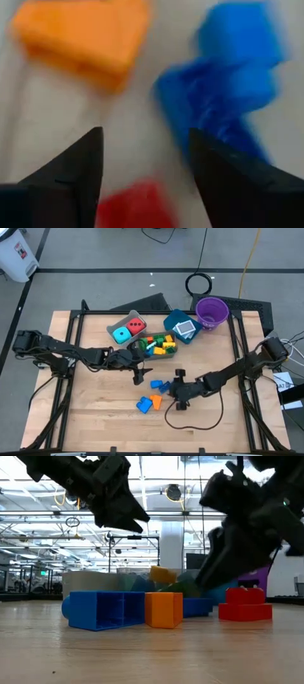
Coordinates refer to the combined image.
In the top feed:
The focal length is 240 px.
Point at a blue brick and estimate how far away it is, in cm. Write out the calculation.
Location: (229, 75)
Edge pixels: (160, 76), (274, 81)
Apparent size = sqrt((274 - 160)**2 + (81 - 76)**2) = 114 px
True size ~ 5.6 cm
Distance from the camera = focal length * true size / apparent size = 240 * 5.6 / 114 = 11.8 cm
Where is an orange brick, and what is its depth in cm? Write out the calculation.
Location: (85, 29)
Edge pixels: (25, 0), (140, 46)
Apparent size = sqrt((140 - 25)**2 + (46 - 0)**2) = 124 px
True size ~ 6.0 cm
Distance from the camera = focal length * true size / apparent size = 240 * 6.0 / 124 = 11.6 cm
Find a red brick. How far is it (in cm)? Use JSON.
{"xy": [134, 204], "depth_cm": 11.3}
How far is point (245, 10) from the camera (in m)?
0.126
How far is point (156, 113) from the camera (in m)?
0.135
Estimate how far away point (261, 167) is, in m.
0.068
